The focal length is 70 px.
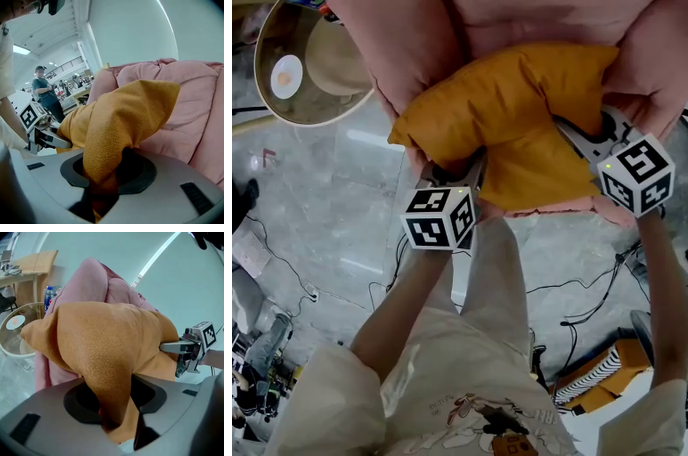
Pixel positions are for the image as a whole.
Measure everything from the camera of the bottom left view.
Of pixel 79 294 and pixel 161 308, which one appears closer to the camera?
pixel 79 294

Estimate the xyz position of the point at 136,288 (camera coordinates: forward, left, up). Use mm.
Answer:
(501, -232, 533)

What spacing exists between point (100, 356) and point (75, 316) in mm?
51

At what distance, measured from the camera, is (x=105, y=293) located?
211 millimetres

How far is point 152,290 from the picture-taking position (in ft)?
1.562

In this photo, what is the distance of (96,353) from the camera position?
60mm

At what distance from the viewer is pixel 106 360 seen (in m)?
0.060

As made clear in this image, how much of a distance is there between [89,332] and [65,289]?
0.153m

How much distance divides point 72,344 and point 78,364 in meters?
0.021

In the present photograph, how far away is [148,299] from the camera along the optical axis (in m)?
0.540

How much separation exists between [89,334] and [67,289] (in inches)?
6.05

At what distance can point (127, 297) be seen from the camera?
25.0cm

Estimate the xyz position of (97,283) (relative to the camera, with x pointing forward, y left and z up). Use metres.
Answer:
(0.158, 0.045, 0.187)

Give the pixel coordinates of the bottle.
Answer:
(48, 298)

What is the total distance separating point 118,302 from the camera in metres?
0.247

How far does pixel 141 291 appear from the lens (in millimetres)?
506

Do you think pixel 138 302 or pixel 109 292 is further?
pixel 138 302
